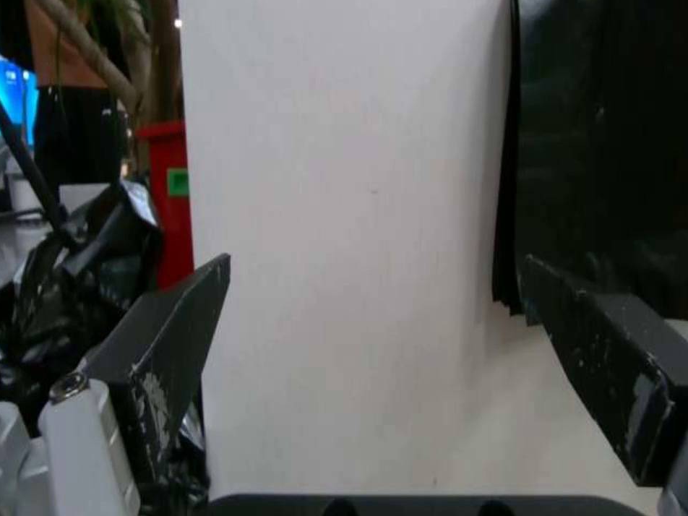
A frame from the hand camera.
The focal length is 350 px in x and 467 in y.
Pixel <594, 110> is how far from the camera (m)? Number only.
0.38

In terms of depth, which comes first from the camera: pixel <59, 233> or pixel <625, 81>?
pixel <625, 81>

Can you tell how far pixel <308, 305> is from the camera (m)? Number only.
0.51

